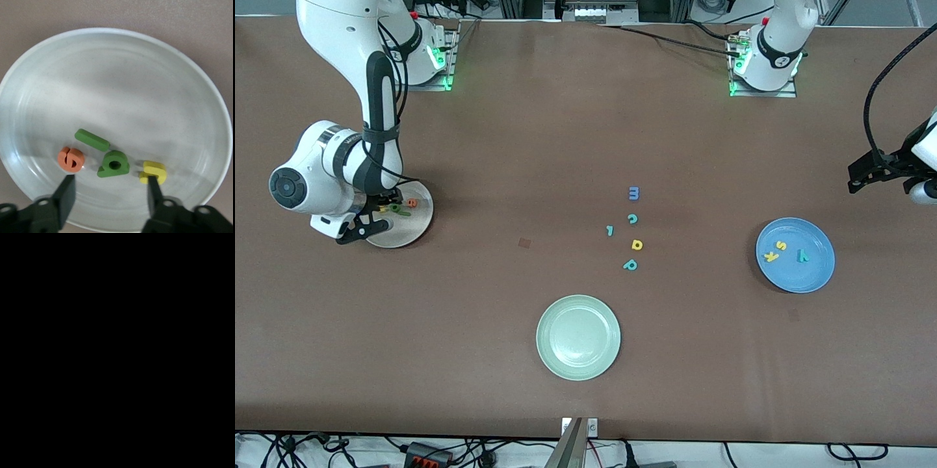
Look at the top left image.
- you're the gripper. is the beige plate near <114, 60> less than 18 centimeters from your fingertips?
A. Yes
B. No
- A. Yes
